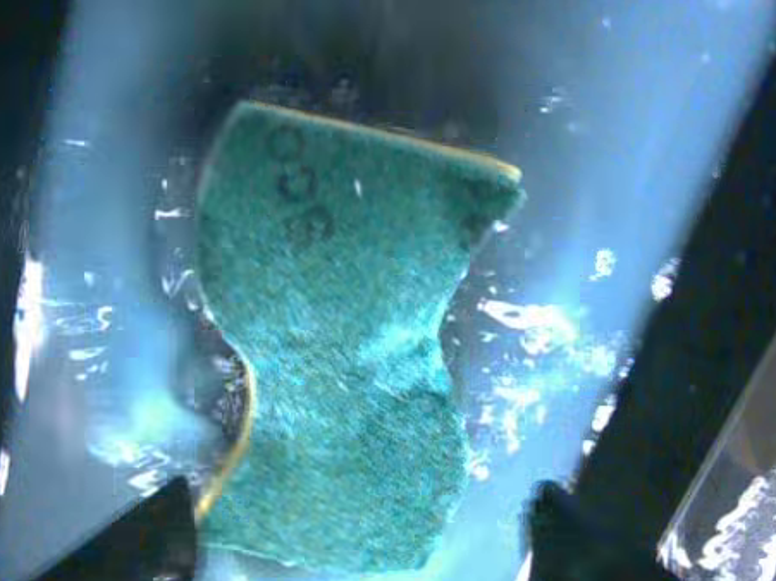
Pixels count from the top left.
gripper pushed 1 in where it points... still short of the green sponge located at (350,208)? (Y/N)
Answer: Y
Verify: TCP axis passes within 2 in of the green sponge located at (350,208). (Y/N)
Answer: Y
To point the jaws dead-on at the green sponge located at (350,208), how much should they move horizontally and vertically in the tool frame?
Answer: 0.1 in left and 1.5 in up
